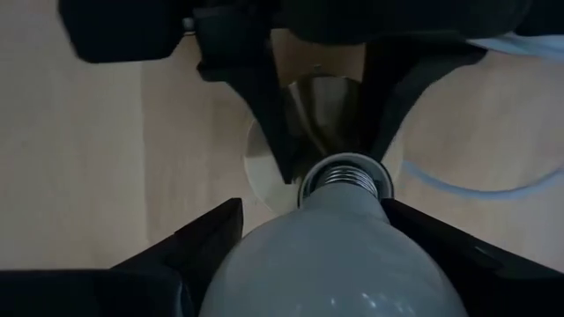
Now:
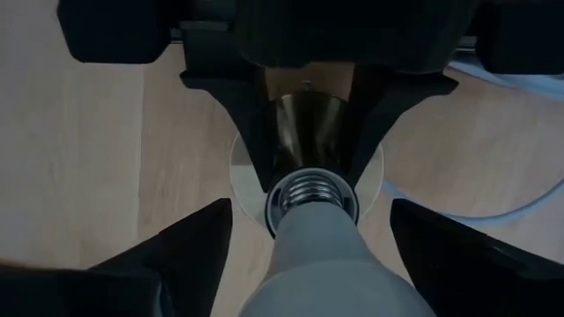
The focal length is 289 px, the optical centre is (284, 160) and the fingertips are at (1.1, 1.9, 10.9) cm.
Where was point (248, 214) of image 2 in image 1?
[269, 208]
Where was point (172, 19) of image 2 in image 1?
[184, 10]
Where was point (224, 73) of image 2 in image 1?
[240, 62]
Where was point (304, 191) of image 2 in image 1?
[337, 178]
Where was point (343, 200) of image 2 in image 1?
[375, 184]
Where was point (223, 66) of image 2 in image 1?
[238, 54]
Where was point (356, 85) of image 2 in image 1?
[371, 64]
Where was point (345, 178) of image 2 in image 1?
[376, 159]
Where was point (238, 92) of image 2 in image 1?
[258, 80]
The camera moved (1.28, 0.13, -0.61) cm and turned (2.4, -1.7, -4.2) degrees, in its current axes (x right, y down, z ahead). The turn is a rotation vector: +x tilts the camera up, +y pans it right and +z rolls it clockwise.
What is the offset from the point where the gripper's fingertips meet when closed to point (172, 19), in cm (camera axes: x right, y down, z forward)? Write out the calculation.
In image 1: (184, 10)
Lens distortion: small
With the camera's turn undone = (184, 10) rotated by (-2.4, 1.7, 4.2) degrees = (206, 20)
Parallax in x = 206 - 172 = 34 px
Pixels from centre = 206 - 284 = -78 px
Depth = (focal length × move right - pixels from centre × move ahead) / parallax = (289 × 1.28 - (-78) × (-0.61)) / 34 = (369.92 - 47.58) / 34 = 322.34 / 34 = 9.5 cm
Right of the camera = (x - centre x) × depth / focal length = (172 - 284) × 9.5 / 289 = -3.7 cm
Down from the camera = (y - centre y) × depth / focal length = (19 - 160) × 9.5 / 289 = -4.6 cm
From the fingertips = (right, down, depth) - fingertips = (-3.7, -4.6, 9.5) - (1.1, 1.9, 10.9) = (-4.8, -6.5, -1.4) cm
Between the fingers? no
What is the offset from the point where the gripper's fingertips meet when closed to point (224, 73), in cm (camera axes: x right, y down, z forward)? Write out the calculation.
In image 1: (240, 62)
Lens distortion: small
With the camera's turn undone = (240, 62) rotated by (-2.4, 1.7, 4.2) degrees = (256, 73)
Parallax in x = 256 - 224 = 32 px
Pixels from centre = 256 - 284 = -28 px
Depth = (focal length × move right - pixels from centre × move ahead) / parallax = (289 × 1.28 - (-28) × (-0.61)) / 32 = (369.92 - 17.08) / 32 = 352.84 / 32 = 11.0 cm
Right of the camera = (x - centre x) × depth / focal length = (224 - 284) × 11.0 / 289 = -2.3 cm
Down from the camera = (y - centre y) × depth / focal length = (73 - 160) × 11.0 / 289 = -3.3 cm
From the fingertips = (right, down, depth) - fingertips = (-2.3, -3.3, 11.0) - (1.1, 1.9, 10.9) = (-3.4, -5.2, 0.1) cm
Between the fingers? no
